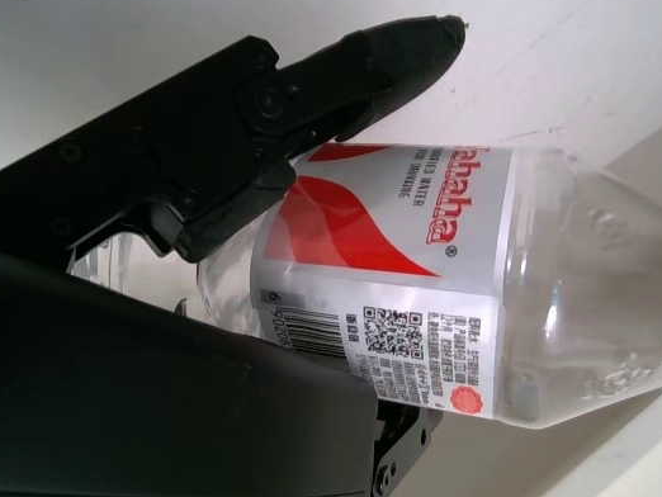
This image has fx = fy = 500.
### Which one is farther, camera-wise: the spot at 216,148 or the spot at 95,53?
the spot at 95,53

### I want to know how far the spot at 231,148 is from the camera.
3.2 inches

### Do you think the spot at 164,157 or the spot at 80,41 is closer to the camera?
the spot at 164,157

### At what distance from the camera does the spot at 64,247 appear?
2.8 inches

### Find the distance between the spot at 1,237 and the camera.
2.7 inches

